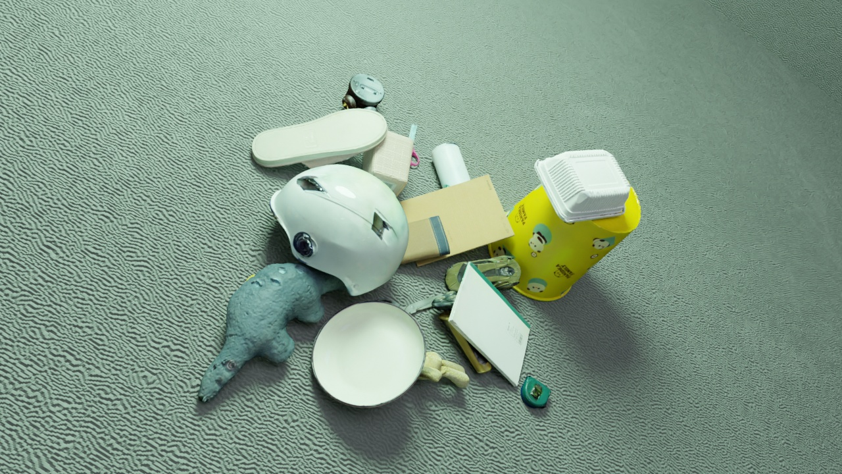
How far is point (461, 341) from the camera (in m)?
1.11
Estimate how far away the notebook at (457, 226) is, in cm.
124.8
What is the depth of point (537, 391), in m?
1.15
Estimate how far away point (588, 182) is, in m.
1.08
